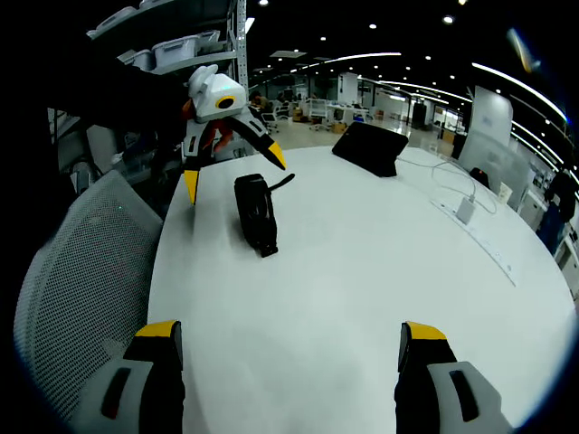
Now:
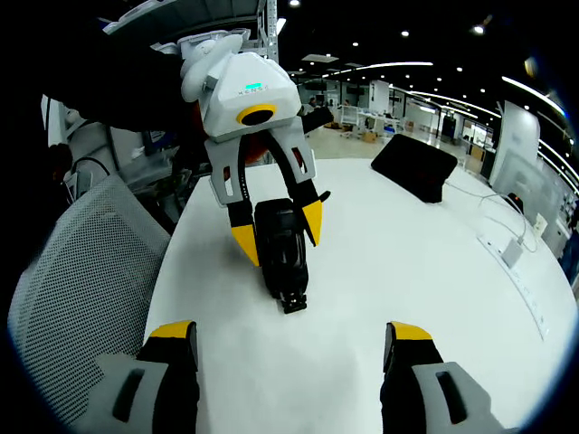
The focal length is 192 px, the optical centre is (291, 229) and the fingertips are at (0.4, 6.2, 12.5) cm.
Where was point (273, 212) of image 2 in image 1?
[247, 180]
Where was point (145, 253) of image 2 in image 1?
[142, 238]
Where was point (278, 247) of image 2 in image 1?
[253, 204]
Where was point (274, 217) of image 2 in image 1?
[248, 183]
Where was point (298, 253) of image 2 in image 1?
[267, 209]
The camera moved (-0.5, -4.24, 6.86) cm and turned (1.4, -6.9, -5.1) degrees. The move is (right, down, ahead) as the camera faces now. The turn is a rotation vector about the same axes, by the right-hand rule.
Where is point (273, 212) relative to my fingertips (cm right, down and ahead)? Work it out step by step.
In image 1: (247, 180)
Lens distortion: too large to triangulate
Estimated depth ≈ 17.5 cm
Right of the camera = (x − centre x) × depth ÷ focal length = (273 − 291) × 17.5 ÷ 192 = -1.6 cm
Down from the camera = (y − centre y) × depth ÷ focal length = (212 − 229) × 17.5 ÷ 192 = -1.5 cm
From the fingertips = (right, down, depth) − fingertips = (-1.6, -1.5, 17.5) − (0.4, 6.2, 12.5) = (-2.0, -7.7, 5.0) cm
Would the fingertips close on that exact spot? no
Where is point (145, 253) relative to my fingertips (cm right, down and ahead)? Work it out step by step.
In image 1: (142, 238)
Lens distortion: too large to triangulate
Estimated depth ≈ 24.2 cm
Right of the camera ≈ -23.6 cm
Down from the camera ≈ 3.9 cm
From the fingertips = (right, down, depth) − fingertips = (-23.6, 3.9, 24.2) − (0.4, 6.2, 12.5) = (-24.0, -2.3, 11.7) cm
Would the fingertips close on that exact spot? no
